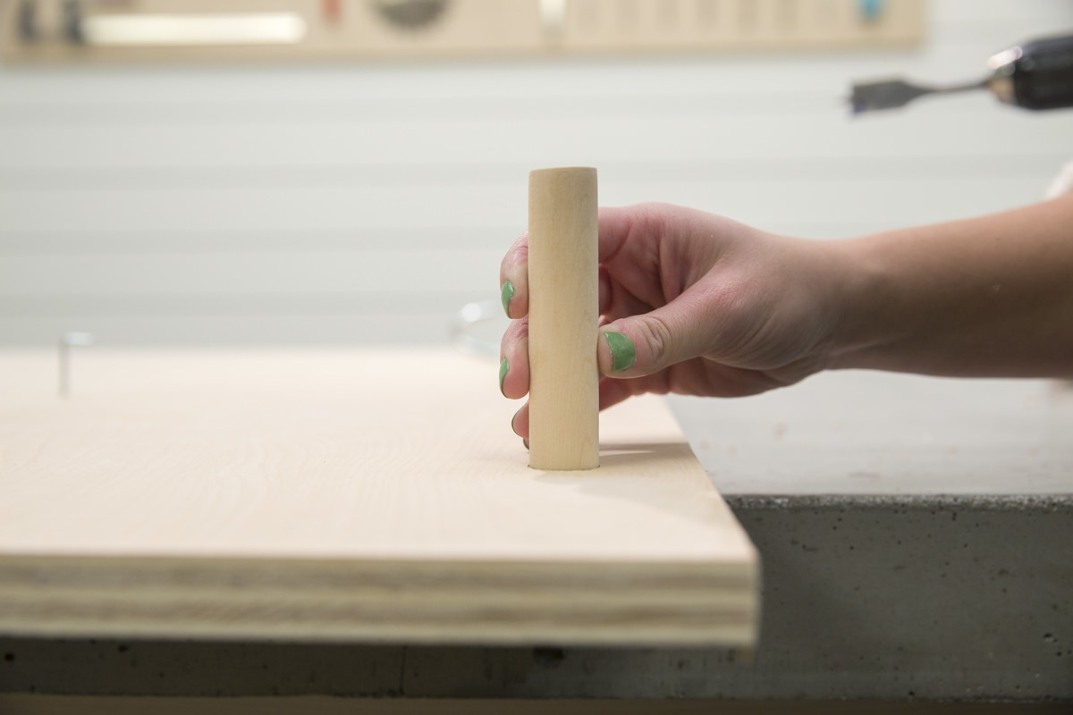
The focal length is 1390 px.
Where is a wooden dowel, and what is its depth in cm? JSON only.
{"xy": [563, 320], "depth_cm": 60.4}
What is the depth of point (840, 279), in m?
0.71
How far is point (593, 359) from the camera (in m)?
0.61
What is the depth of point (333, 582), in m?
0.48
